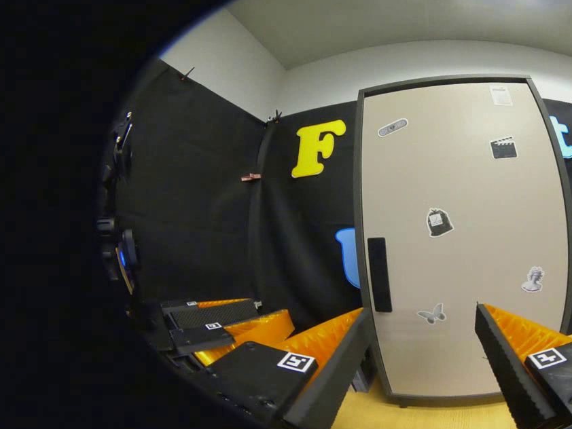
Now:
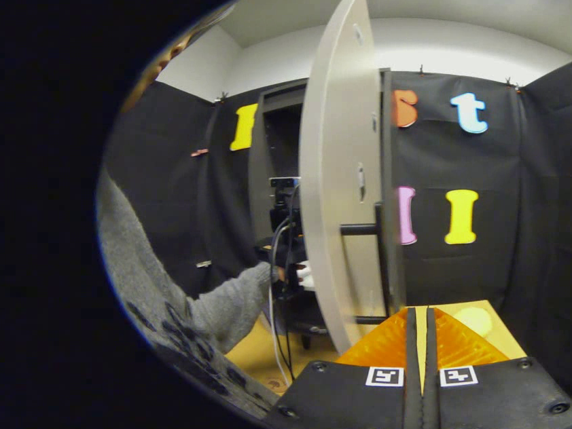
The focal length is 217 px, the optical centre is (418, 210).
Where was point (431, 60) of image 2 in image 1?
hidden
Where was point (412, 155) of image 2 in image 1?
hidden
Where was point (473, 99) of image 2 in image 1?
[557, 122]
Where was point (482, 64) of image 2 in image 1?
[550, 87]
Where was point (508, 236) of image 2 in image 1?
out of view
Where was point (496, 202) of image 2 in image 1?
out of view
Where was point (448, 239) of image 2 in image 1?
hidden
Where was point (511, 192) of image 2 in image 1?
out of view
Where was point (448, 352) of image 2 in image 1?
on the gripper
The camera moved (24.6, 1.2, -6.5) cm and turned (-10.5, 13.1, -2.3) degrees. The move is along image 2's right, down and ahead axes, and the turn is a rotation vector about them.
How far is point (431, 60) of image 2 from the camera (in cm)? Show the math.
Same point in image 1: hidden, so can't triangulate
Depth ≈ 100.4 cm
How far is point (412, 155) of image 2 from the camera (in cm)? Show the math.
Same point in image 1: hidden, so can't triangulate
Depth ≈ 97.4 cm
